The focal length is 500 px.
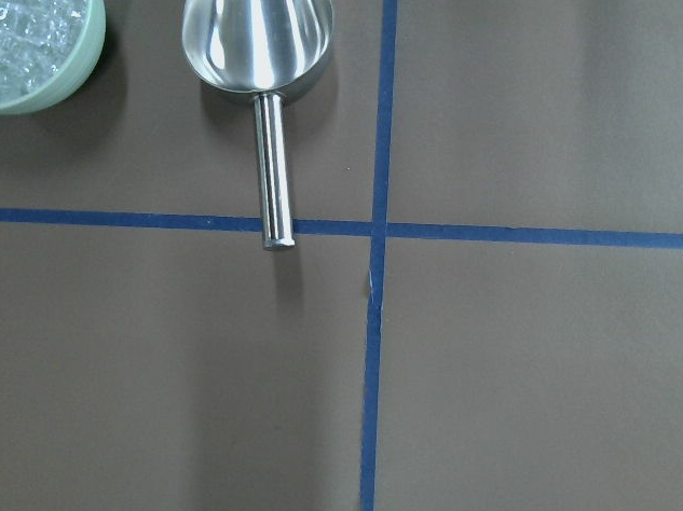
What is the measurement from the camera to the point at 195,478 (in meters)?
0.342

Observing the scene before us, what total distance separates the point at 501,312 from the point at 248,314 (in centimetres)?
17.1

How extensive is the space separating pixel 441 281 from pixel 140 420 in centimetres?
22.8

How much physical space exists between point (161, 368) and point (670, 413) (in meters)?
0.341

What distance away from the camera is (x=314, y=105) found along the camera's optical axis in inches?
13.63

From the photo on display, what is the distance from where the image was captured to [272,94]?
0.302 metres

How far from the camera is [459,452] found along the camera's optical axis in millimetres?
331

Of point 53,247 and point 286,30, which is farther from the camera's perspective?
point 53,247

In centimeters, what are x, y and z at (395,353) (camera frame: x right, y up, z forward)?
(3.6, -6.6, 33.6)

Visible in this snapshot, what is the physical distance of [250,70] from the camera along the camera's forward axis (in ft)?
1.059

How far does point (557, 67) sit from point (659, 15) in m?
0.077

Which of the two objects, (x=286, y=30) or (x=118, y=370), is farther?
(x=118, y=370)

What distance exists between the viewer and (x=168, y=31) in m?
0.355

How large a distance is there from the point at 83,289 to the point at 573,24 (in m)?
0.385

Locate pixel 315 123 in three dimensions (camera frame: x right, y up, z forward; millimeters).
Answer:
(-18, 92, 346)

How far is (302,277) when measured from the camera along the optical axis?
0.343m

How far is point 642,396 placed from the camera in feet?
1.068

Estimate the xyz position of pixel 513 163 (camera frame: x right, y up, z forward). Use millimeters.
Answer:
(116, 62, 337)

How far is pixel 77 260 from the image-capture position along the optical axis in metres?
0.353

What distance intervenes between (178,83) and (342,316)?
0.201m

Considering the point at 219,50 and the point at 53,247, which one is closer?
the point at 219,50
